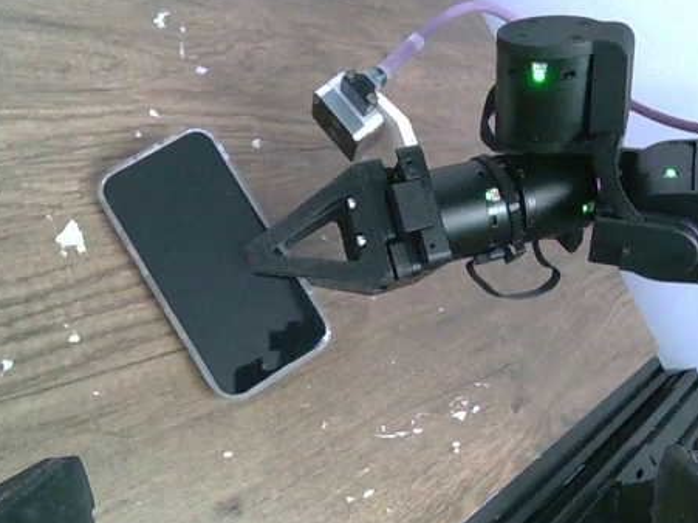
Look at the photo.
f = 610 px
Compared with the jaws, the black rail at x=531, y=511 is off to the right.
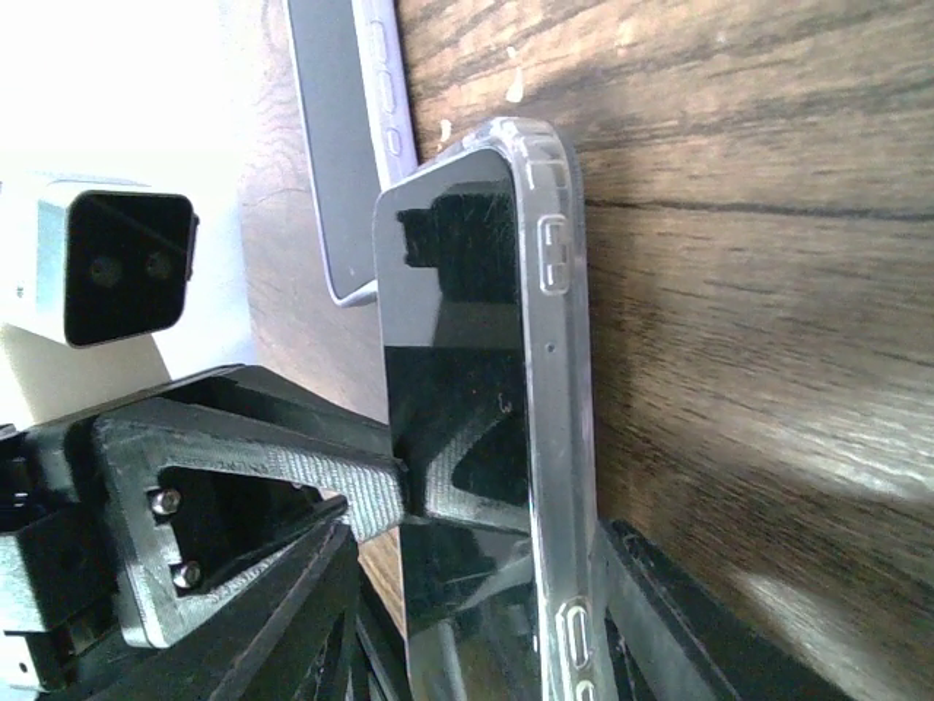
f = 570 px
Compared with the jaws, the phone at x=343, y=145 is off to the left.
